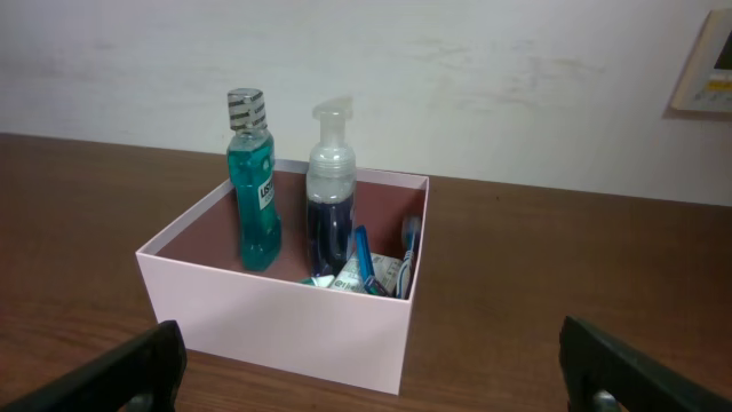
Measured from the camera, the box located at (275, 315) is 25.0 cm away.
The distance separating the surface at (140, 208) and the surface at (478, 255) is roughly 43.5 cm.
Between the surface at (200, 97) and the box located at (275, 315), the distance is 50.5 cm.
